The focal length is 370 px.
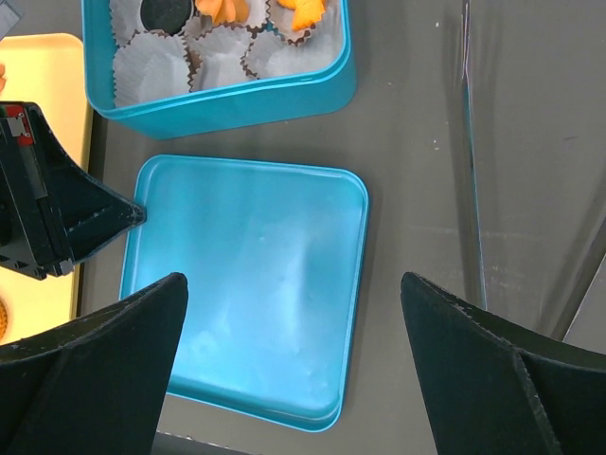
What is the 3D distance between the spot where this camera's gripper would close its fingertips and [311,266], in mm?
124

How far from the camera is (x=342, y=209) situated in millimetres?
269

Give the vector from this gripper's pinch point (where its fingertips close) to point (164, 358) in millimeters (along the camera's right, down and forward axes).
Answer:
(-43, 23, -26)

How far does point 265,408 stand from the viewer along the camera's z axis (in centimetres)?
27.6

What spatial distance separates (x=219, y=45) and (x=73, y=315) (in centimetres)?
25.2

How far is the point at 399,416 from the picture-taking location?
25.4 cm

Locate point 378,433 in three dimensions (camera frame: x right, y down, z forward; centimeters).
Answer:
(5.3, 14.1, 25.7)

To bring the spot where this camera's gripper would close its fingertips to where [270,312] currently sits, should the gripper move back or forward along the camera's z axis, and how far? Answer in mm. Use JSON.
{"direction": "forward", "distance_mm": 129}

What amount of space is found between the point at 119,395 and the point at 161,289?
3.7 cm

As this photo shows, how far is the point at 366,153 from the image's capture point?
0.27 metres

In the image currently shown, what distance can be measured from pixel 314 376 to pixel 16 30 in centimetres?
40.9

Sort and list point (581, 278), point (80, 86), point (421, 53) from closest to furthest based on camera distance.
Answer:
point (581, 278) → point (421, 53) → point (80, 86)

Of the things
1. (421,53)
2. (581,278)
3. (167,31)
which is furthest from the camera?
(167,31)

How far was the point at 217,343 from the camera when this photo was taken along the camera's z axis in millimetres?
286

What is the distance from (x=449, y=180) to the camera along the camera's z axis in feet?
0.83

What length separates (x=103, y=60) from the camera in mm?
274

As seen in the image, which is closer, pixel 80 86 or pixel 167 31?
pixel 167 31

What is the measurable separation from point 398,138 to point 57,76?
0.30m

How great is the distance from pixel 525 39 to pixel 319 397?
0.28 meters

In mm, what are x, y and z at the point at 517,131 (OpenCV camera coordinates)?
(143, -66, 245)

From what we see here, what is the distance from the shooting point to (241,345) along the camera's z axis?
28.2cm

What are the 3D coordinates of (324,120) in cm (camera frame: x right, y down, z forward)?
(1.6, -8.2, 27.6)

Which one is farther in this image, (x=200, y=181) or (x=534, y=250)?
(x=200, y=181)

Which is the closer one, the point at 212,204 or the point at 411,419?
the point at 411,419

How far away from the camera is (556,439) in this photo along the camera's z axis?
63 millimetres

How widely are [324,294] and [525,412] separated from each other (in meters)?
0.20

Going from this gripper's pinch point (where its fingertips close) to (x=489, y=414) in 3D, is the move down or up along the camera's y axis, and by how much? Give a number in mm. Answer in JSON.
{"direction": "down", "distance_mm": 21}
